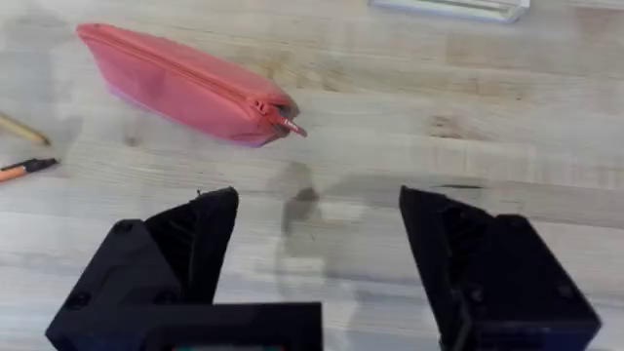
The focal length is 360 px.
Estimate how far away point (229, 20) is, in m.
0.449
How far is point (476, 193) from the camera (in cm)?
43.0
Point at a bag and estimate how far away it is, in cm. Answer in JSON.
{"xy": [180, 87], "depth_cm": 35.6}
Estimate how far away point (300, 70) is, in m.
0.443
